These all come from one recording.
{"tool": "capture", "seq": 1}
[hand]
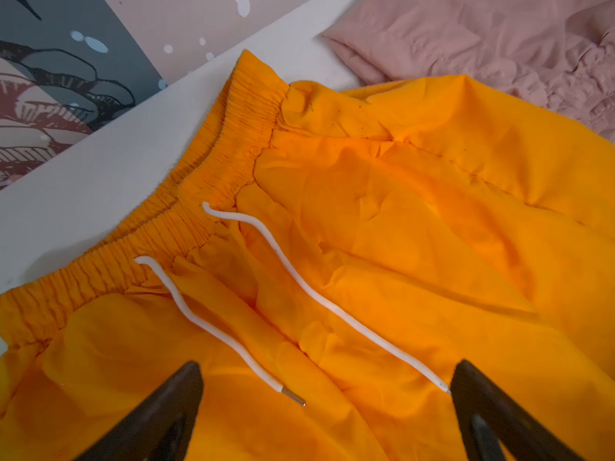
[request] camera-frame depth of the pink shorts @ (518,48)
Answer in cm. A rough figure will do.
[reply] About 23 cm
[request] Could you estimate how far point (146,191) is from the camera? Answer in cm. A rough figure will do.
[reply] About 25 cm
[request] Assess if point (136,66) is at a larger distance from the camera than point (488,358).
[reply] Yes
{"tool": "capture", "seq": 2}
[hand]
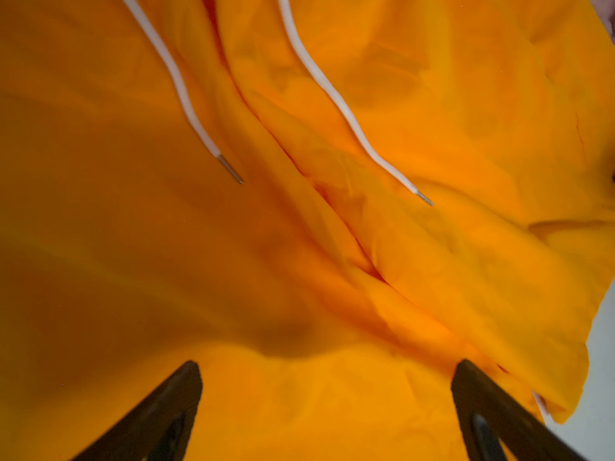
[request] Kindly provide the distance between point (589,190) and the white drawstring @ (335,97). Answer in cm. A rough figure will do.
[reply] About 29 cm
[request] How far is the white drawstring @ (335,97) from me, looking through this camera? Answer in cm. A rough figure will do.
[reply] About 17 cm
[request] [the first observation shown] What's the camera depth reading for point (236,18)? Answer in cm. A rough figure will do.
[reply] About 29 cm
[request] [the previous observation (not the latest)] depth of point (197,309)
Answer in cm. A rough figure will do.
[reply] About 20 cm
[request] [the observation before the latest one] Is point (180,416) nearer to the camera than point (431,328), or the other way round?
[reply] Point (180,416)
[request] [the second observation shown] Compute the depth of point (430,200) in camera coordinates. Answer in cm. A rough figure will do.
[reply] About 19 cm
